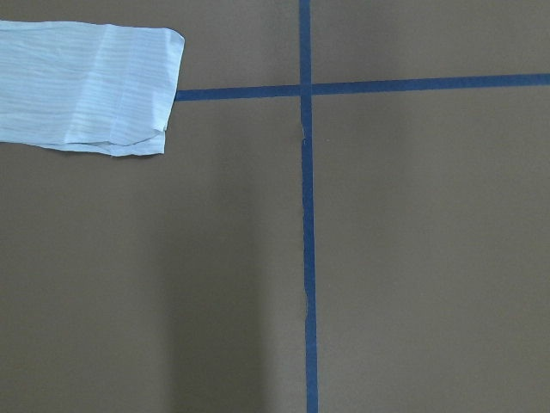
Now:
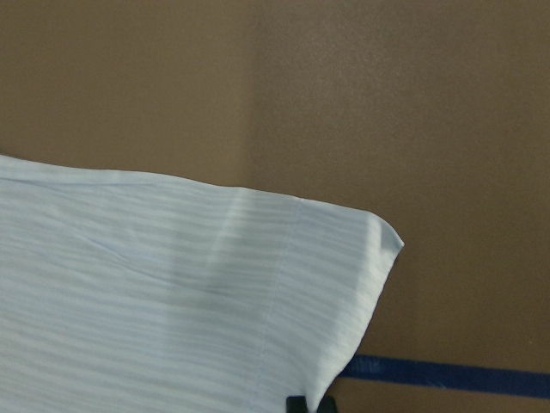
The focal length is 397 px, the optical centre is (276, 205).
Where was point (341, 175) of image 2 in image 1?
[155, 15]
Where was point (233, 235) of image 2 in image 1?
[106, 46]
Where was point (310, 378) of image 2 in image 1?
[142, 103]
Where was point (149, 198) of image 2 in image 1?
[67, 33]
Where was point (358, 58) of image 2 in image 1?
out of view
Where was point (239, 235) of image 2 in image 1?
[109, 46]
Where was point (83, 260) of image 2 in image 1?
[37, 65]
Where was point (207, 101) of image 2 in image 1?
out of view
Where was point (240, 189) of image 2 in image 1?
[108, 25]
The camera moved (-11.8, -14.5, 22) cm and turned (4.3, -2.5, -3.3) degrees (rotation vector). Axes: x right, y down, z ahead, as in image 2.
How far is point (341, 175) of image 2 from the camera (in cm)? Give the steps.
In image 1: (155, 15)
Lens distortion: small
With the camera's turn undone = (155, 15) rotated by (-4.3, 2.5, 3.3) degrees = (187, 47)
Parallax in x = 187 - 341 = -154 px
Pixels from centre = 187 - 276 = -89 px
Depth = (focal length * move right - pixels from centre * move ahead) / parallax = (397 * (-11.8) - (-89) * 22) / (-154) = (-4684.6 - (-1958)) / (-154) = -2726.6 / (-154) = 17.7 cm
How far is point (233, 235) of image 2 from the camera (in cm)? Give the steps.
In image 1: (106, 46)
Lens distortion: small
With the camera's turn undone = (106, 46) rotated by (-4.3, 2.5, 3.3) degrees = (139, 73)
Parallax in y = 73 - 235 = -162 px
Pixels from centre = 73 - 205 = -132 px
Depth = (focal length * move down - pixels from centre * move ahead) / parallax = (397 * (-14.5) - (-132) * 22) / (-162) = (-5756.5 - (-2904)) / (-162) = -2852.5 / (-162) = 17.6 cm
